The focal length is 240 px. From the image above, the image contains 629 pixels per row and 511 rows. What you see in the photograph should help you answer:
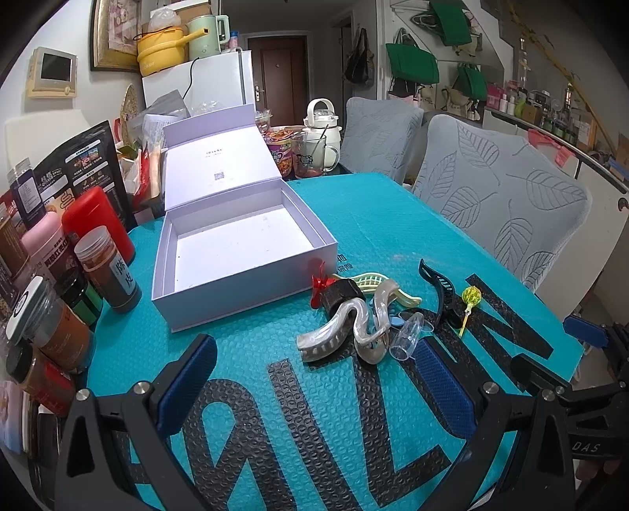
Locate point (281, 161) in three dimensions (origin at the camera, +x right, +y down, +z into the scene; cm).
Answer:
(-7.9, -26.2, 56.3)

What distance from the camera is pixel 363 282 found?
0.925ft

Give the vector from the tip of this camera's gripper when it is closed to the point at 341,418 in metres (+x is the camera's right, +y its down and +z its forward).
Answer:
(0.025, 0.100, 0.051)

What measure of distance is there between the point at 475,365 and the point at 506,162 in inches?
17.81

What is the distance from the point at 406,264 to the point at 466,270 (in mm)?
98

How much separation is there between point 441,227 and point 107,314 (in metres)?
0.577

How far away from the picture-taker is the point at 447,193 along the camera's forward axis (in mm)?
494

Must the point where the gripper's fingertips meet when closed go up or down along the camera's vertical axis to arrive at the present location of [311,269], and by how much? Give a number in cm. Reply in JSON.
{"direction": "up", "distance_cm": 3.1}

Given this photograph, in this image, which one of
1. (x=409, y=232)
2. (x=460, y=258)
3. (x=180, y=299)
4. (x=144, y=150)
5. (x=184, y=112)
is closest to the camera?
(x=180, y=299)

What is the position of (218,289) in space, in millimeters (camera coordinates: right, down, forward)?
(-100, 24, 242)

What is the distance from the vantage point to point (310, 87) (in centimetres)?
299.6

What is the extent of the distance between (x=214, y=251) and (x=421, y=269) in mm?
311

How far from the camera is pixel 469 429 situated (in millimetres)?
52

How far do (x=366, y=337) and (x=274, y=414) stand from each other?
109 millimetres

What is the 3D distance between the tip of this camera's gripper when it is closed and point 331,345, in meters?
0.104

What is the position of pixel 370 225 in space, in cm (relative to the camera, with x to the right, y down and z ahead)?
(9.8, -7.0, 39.9)

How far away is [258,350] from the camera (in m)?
0.236

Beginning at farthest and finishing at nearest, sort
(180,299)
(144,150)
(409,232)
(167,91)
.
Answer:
(167,91), (144,150), (409,232), (180,299)

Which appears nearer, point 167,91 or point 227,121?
point 227,121

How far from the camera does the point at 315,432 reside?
17.3 cm

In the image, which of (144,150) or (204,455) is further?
(144,150)

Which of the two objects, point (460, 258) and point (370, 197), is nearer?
point (460, 258)

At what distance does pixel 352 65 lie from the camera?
163.1cm

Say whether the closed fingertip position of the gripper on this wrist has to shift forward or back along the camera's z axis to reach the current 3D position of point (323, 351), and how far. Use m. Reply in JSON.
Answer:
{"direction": "forward", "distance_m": 0.093}

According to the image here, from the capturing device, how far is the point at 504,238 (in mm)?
383

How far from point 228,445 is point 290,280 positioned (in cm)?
18.9

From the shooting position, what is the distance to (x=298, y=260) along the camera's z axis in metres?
0.264
